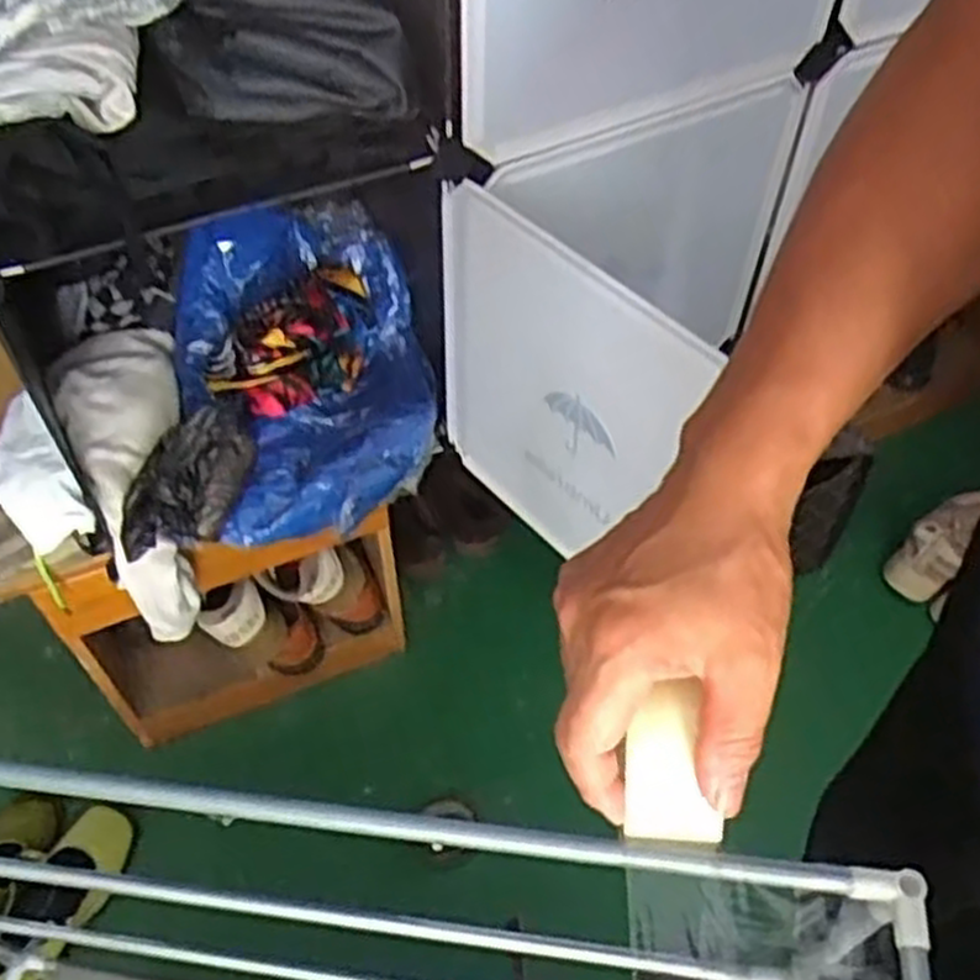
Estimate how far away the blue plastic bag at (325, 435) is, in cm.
96.2
